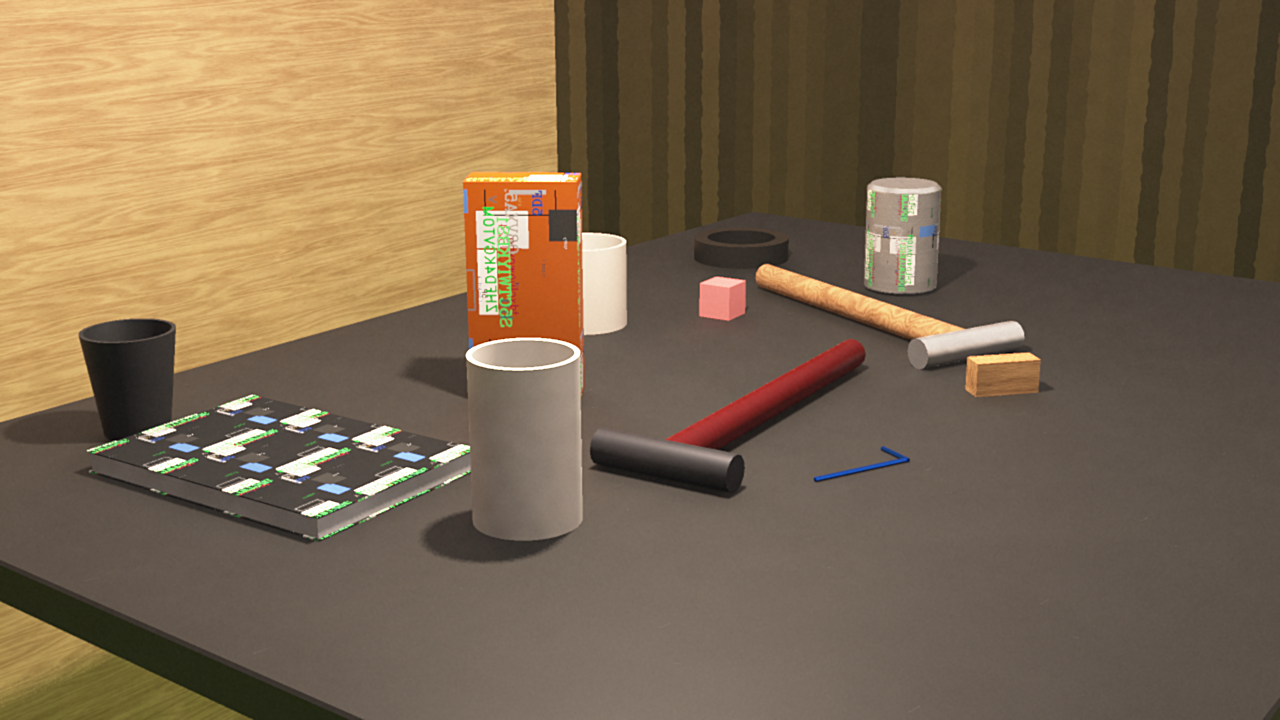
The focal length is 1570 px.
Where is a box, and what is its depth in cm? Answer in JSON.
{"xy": [524, 258], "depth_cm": 123.5}
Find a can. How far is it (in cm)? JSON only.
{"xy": [902, 236], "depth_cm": 157.0}
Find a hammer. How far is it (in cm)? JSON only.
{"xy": [722, 427], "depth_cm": 113.9}
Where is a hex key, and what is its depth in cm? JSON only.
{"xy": [868, 467], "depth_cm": 110.8}
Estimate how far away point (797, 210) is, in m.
4.621
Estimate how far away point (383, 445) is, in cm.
111.8
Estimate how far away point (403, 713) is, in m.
0.782
